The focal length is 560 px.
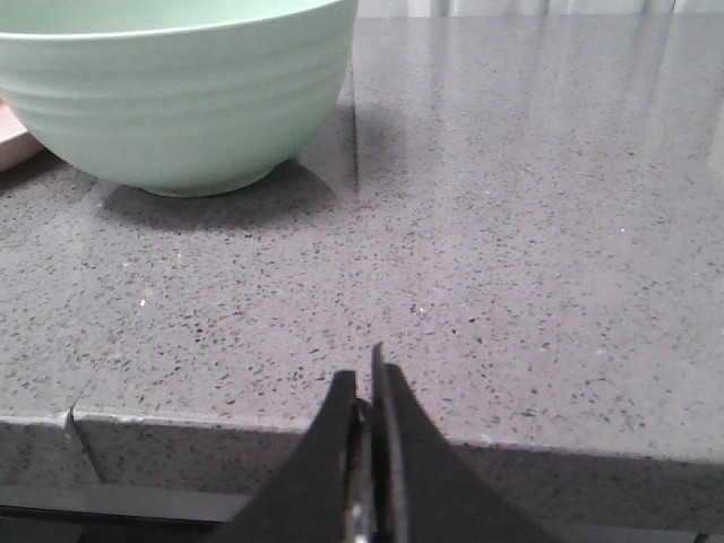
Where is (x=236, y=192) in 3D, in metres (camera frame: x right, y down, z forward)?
(-0.068, -0.037, 0.311)

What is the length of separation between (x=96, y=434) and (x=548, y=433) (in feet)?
0.475

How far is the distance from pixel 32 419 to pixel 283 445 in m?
0.083

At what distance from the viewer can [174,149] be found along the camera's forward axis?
0.829 feet

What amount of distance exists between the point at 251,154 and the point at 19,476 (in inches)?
6.38

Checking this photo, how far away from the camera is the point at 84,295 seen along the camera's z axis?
0.237 metres

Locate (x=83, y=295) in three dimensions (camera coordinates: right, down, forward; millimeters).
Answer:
(-116, 16, 237)

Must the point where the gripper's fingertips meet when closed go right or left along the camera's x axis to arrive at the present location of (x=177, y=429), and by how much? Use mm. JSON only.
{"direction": "left", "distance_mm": 61}

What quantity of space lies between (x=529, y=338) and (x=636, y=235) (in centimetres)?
9.5

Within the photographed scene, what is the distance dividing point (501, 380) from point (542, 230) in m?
0.104

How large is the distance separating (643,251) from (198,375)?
0.196 m

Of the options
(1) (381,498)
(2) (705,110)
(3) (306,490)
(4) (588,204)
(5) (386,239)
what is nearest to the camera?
(3) (306,490)

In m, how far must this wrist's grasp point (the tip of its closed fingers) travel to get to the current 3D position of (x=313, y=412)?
0.069

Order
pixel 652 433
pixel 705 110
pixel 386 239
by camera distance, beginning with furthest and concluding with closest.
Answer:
1. pixel 705 110
2. pixel 386 239
3. pixel 652 433

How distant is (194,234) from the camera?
0.275 metres

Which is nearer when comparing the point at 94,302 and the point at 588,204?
the point at 94,302

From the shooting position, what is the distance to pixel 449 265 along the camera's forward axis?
0.246 m

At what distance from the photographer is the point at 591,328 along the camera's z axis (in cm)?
20.9

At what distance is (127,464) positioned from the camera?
7.52 inches

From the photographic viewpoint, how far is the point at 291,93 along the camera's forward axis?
10.13 inches

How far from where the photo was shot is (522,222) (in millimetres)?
275

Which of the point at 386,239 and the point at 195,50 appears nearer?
the point at 195,50

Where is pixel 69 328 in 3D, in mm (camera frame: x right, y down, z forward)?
(-113, 27, 220)

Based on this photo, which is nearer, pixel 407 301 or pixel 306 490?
pixel 306 490

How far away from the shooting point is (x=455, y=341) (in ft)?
0.675

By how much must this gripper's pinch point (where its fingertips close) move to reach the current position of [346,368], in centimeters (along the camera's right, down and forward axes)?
(-0.7, 0.7, 8.0)

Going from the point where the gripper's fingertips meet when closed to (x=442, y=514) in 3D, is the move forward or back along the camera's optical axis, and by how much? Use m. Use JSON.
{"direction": "back", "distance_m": 0.051}
